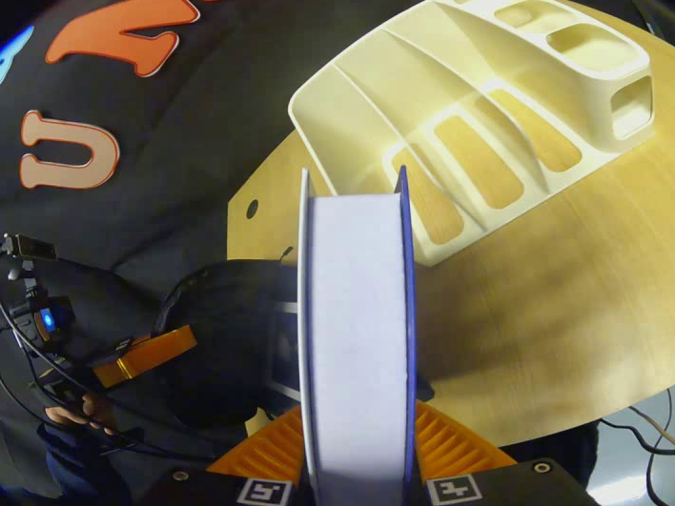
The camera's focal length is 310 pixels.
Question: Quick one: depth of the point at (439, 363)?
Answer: 30 cm

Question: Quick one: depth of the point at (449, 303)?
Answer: 32 cm

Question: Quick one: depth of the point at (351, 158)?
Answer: 36 cm

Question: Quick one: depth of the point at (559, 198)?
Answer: 25 cm

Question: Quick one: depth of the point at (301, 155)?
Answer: 64 cm

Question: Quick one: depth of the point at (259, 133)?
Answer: 66 cm

